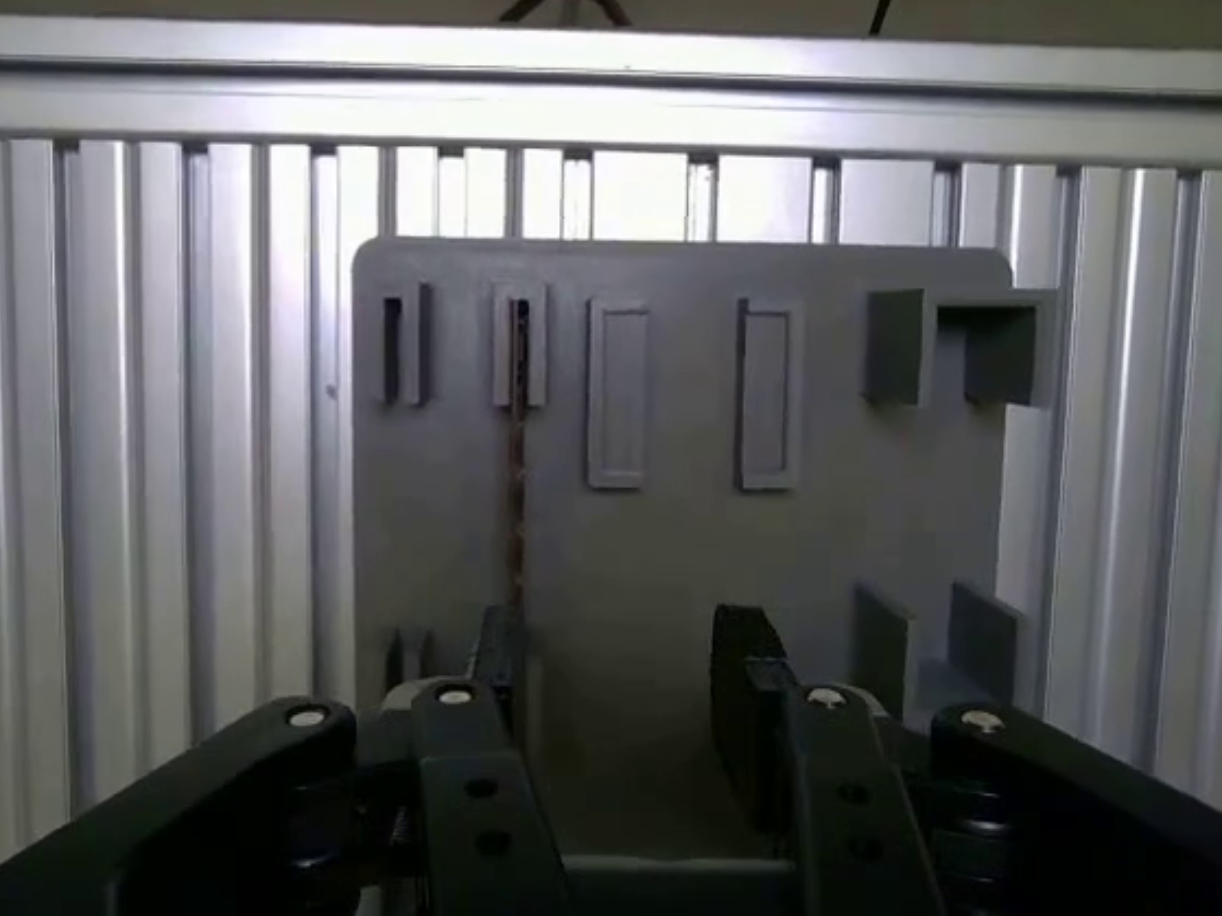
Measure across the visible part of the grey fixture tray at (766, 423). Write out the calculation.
Actual size ≈ 20.4 cm
Opposite edges: (356, 545), (992, 554)
Size in pixels = √((992 - 356)² + (554 - 545)²) = 636 px
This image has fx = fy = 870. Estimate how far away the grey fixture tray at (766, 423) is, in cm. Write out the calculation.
Distance from the camera = focal length × actual size / size in pixels = 870 × 20.4 / 636 = 27.9 cm
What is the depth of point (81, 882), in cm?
7.4
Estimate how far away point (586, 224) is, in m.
0.274
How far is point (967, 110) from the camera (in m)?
0.277
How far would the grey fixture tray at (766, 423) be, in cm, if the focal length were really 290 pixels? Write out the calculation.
Distance from the camera = focal length × actual size / size in pixels = 290 × 20.4 / 636 = 9.3 cm
